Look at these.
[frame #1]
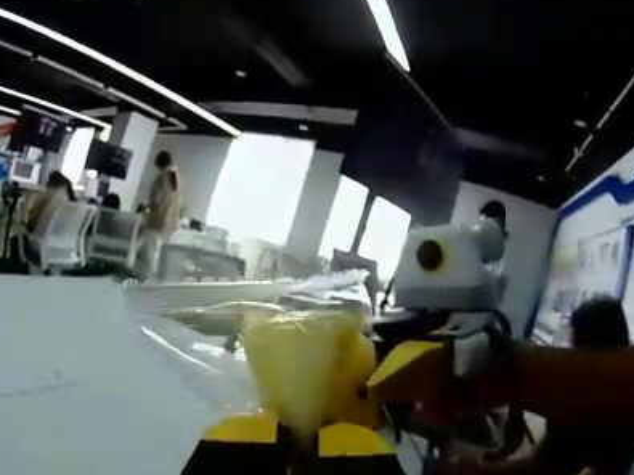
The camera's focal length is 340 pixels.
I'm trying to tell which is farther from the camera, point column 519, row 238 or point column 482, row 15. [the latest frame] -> point column 519, row 238
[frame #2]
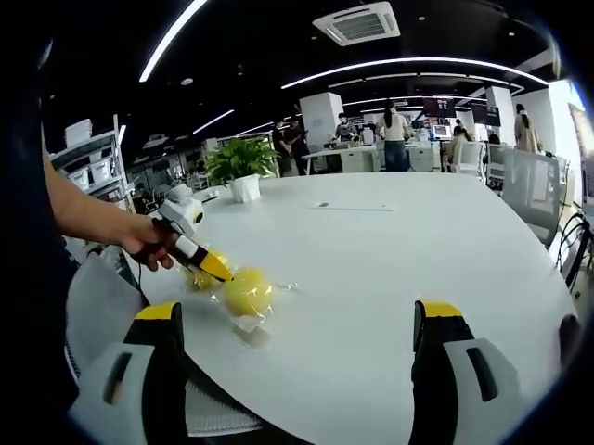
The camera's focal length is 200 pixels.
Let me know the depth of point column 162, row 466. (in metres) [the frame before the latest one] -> approximately 0.34 meters
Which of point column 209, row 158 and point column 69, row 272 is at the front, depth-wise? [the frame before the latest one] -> point column 69, row 272
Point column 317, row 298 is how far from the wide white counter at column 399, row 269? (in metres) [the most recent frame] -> approximately 0.15 meters
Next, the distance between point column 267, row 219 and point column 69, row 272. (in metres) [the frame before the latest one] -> approximately 2.97 meters
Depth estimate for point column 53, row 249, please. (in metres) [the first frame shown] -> approximately 1.93 meters
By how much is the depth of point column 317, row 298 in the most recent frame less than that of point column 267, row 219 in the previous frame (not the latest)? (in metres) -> 4.51 meters
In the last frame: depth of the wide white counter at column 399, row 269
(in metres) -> approximately 0.30 meters
